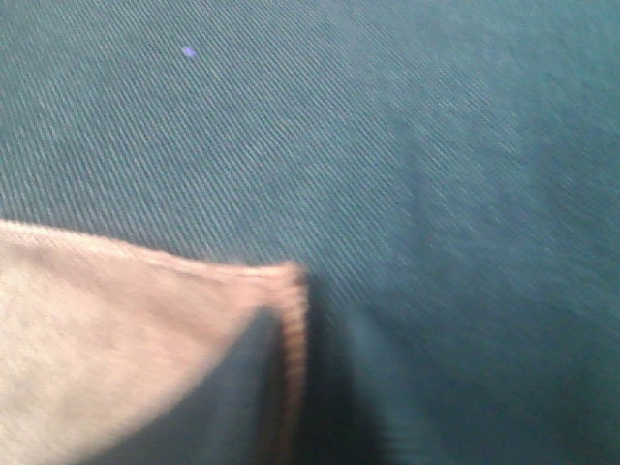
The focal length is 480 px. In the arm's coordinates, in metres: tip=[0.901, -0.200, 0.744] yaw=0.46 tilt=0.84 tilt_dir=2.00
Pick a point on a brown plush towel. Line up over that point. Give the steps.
Brown plush towel: pixel (114, 326)
Where the gripper would land: (306, 358)
Offset right in the picture ≈ -0.056 m
Offset up in the picture ≈ 0.009 m
Picture right, in the arm's axes = (cos(yaw), sin(yaw)) = (cos(0.46), sin(0.46)) = (0.896, 0.444)
Picture up, in the arm's axes = (-sin(yaw), cos(yaw)) = (-0.444, 0.896)
Move = offset right × picture right + offset up × picture up = -0.056 × (0.896, 0.444) + 0.009 × (-0.444, 0.896) = (-0.054, -0.017) m
Target = tip + move = (0.901, -0.200) + (-0.054, -0.017) = (0.847, -0.217) m
Distance to move = √((-0.054)² + (-0.017)²) = 0.057 m
Lined up before moving (within 0.02 m)? 0.057 ≥ 0.02, so no
